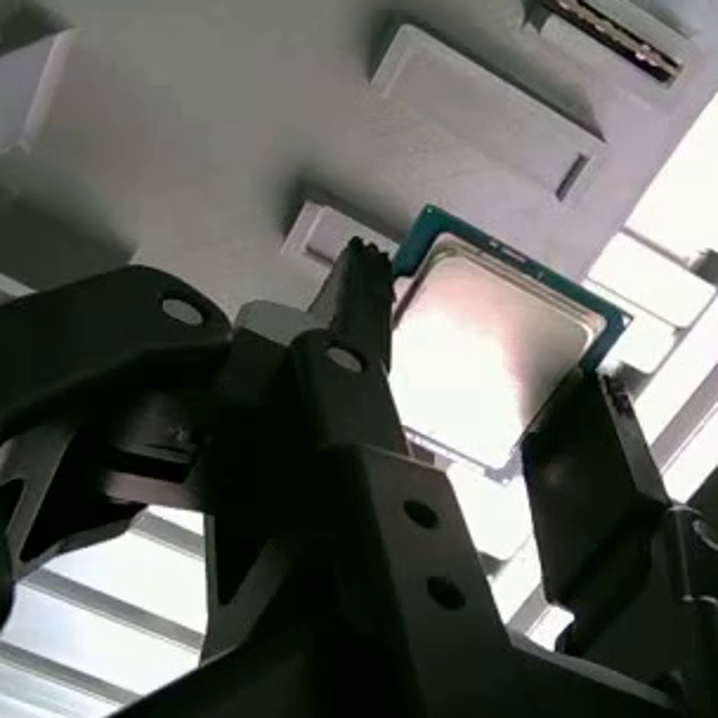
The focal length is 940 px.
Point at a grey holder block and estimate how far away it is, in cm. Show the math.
Pixel: (447, 88)
Edge pixels: (386, 52), (591, 175)
Span in the image = sqrt((591 - 386)^2 + (175 - 52)^2) = 239 px
Physical span: about 5.7 cm
Distance from the camera = focal length * physical span / span in the image = 940 * 5.7 / 239 = 22.4 cm
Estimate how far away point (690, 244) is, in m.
0.26
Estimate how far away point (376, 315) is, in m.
0.13
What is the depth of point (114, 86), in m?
0.23
